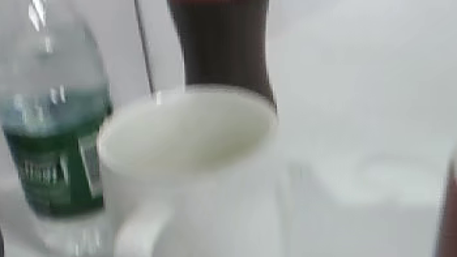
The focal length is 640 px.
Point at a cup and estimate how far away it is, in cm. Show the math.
Position in the image: (223, 197)
Edge pixels: (114, 223), (284, 201)
Apparent size = sqrt((284 - 114)^2 + (223 - 201)^2) = 171 px
Real size ≈ 7.5 cm
Distance = focal length * real size / apparent size = 640 * 7.5 / 171 = 28.1 cm
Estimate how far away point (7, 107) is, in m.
0.32
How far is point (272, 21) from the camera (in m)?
0.62
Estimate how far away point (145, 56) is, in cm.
51.2
